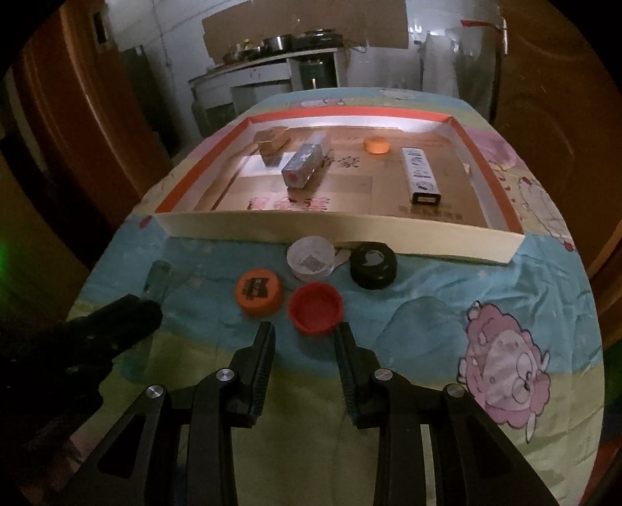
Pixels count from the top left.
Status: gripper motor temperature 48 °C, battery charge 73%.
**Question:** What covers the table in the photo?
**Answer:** A colourful cloth with cartoon animals

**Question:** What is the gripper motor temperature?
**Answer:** The gripper motor temperature is 48 °C.

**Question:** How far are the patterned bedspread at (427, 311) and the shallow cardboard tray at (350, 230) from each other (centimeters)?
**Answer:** 7.0 centimetres

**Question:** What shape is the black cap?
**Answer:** Round

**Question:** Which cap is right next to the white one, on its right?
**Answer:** The black cap

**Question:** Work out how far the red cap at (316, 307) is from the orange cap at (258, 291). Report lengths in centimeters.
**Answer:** 3.6 centimetres

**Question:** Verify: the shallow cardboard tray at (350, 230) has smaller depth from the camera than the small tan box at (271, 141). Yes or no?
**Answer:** yes

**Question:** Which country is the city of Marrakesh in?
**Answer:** Morocco

